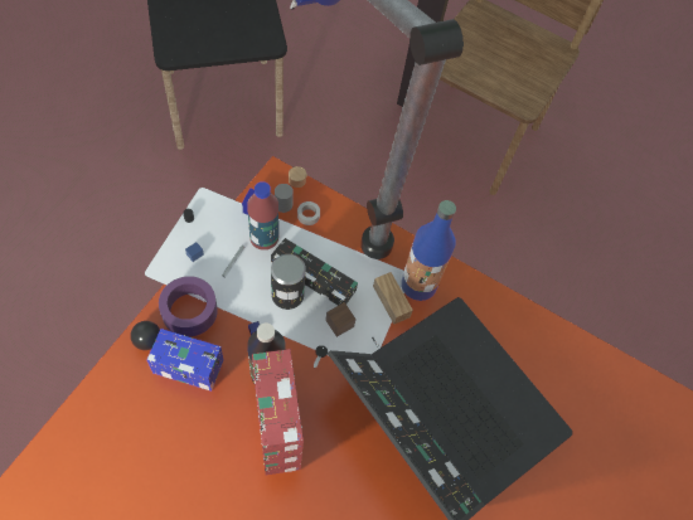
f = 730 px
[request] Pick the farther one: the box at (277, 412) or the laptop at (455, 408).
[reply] the laptop
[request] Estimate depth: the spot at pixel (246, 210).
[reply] 5.1 feet
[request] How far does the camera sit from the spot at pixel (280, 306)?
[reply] 4.8 feet
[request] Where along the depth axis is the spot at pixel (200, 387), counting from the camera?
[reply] 4.5 feet
